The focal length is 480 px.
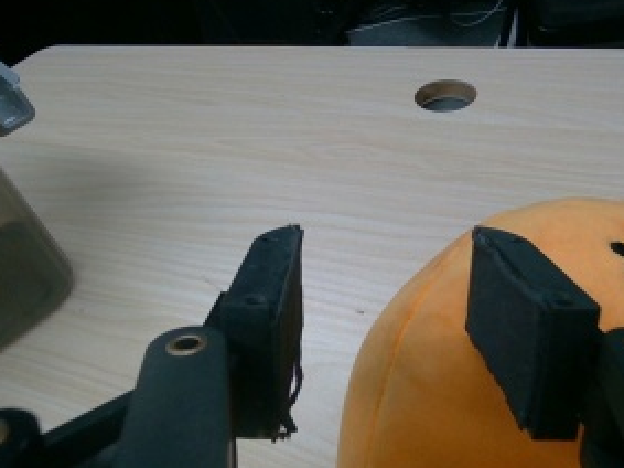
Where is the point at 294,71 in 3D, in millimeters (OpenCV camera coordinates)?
(-16, -157, 465)

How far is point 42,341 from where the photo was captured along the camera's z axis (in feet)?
0.939

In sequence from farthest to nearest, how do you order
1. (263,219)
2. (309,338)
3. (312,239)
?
(263,219) → (312,239) → (309,338)

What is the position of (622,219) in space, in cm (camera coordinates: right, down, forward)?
(7.3, -0.3, 10.7)

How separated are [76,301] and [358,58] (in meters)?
0.321

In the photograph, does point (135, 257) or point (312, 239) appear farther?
point (135, 257)

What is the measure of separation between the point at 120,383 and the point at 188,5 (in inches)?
68.36

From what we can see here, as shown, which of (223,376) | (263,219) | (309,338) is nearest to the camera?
(223,376)

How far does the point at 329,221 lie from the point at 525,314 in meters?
0.239

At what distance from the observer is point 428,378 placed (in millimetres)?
89

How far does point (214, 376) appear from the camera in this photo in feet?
0.206

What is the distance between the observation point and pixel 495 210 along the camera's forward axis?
285 mm

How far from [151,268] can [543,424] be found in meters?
0.277

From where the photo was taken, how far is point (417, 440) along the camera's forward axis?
3.38 inches

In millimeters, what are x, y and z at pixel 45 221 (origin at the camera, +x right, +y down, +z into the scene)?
(-198, -9, 370)

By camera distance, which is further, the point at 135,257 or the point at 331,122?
the point at 331,122

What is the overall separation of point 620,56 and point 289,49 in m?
0.308

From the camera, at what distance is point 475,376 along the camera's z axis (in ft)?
0.283

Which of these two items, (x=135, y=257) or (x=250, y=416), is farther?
(x=135, y=257)

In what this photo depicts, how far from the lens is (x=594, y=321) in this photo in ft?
0.213

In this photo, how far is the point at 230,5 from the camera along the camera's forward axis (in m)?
1.697

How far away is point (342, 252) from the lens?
0.940ft
